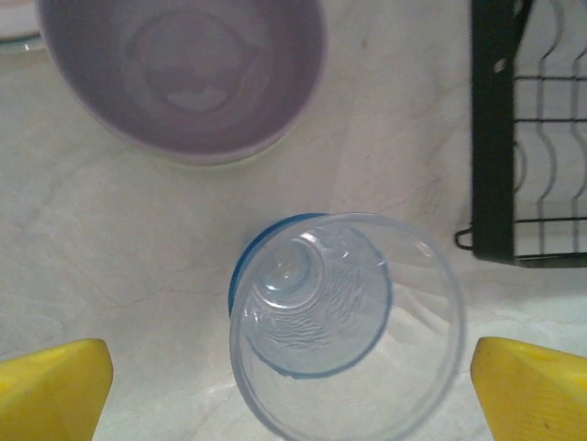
1. Work out how far the lavender bowl @ column 183, row 78 is from the bench @ column 110, row 257.
Options: 32.9cm | 70.9cm | 15.2cm | 7.1cm
15.2cm
2. For this image, determine the depth of the spot at column 182, row 344.
Options: 30.1cm | 50.5cm | 10.7cm | 18.0cm
30.1cm
3. Length of the straight line joining the dish rack @ column 495, row 138 and the spot at column 182, row 344?
Options: 6.3cm | 13.7cm | 2.9cm | 30.1cm
30.1cm
4. For my depth test, please say which of the lavender bowl @ column 183, row 78 and the bench @ column 110, row 257 is the farther object.
Options: the bench | the lavender bowl
the bench
5. Where along the depth axis is the dish rack @ column 495, row 138, counting from the camera?
Options: 48.7cm | 27.7cm
27.7cm
6. Need depth of the spot at column 283, row 225 from the camera.
Options: 45.0cm | 31.0cm
31.0cm
7. The spot at column 572, row 405 or the spot at column 170, row 382: which one is nearer the camera?
Options: the spot at column 572, row 405 | the spot at column 170, row 382
the spot at column 572, row 405
